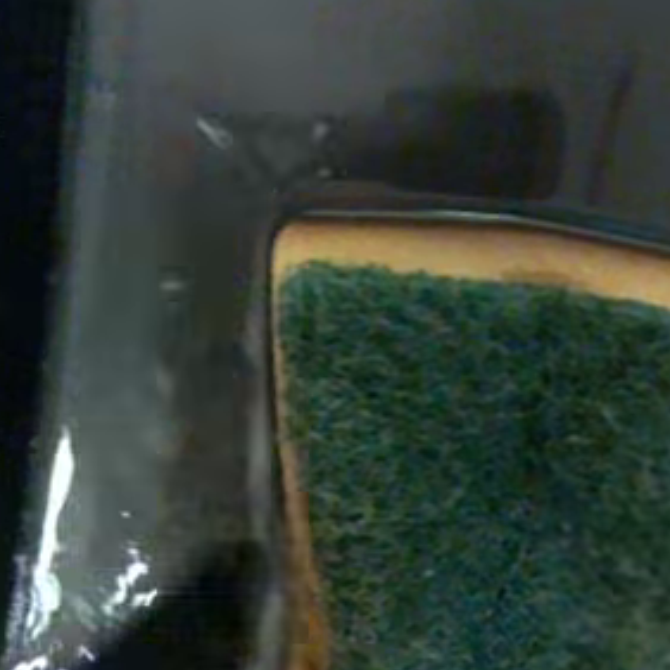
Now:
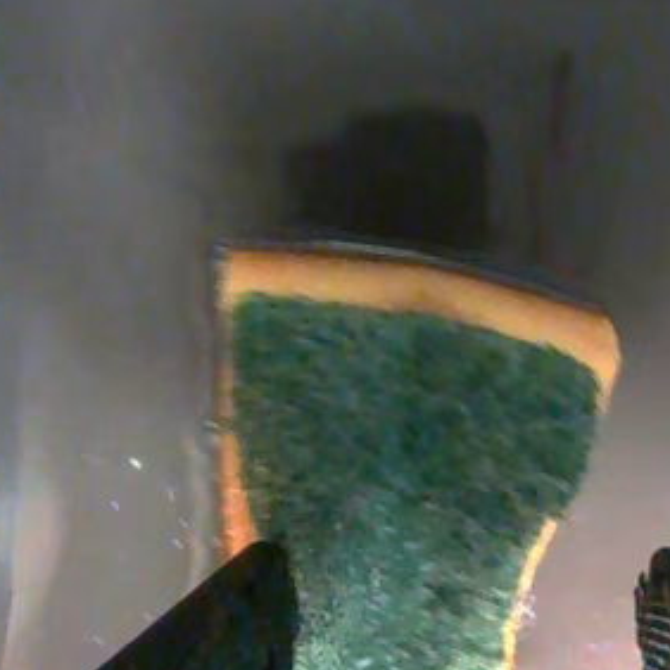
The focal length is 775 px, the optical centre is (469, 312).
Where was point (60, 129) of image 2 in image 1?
[196, 133]
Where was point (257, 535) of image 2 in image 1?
on the gripper
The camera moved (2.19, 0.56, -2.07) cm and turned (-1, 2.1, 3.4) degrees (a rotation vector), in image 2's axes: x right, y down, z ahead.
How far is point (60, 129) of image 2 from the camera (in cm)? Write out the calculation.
In image 1: (196, 133)
Lens distortion: small
Without the rotation = (196, 133) rotated by (1, -2.1, -3.4) degrees = (152, 134)
Shift in x = 152 - 60 = 92 px
Pixels from centre = 152 - 469 = -317 px
Depth = (focal length * move right - pixels from centre * move ahead) / shift = (775 * 2.19 - (-317) * (-2.07)) / 92 = (1697.25 - 656.19) / 92 = 1041.06 / 92 = 11.3 cm
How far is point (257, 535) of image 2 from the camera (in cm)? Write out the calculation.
In image 1: it moves with the camera, so can't triangulate
Depth ≈ 9.4 cm
